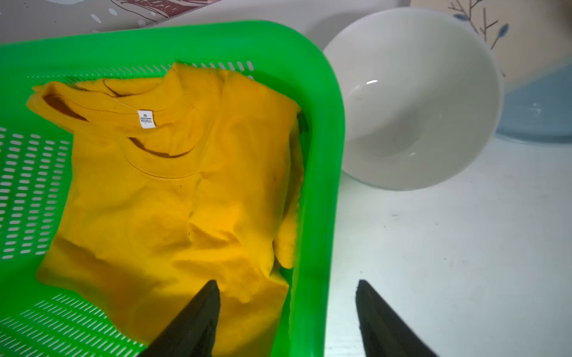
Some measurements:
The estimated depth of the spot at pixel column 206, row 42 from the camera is 13.1 cm.
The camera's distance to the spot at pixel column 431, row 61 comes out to 15.8 cm.
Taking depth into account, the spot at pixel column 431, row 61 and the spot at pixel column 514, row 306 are 19.0 cm apart.
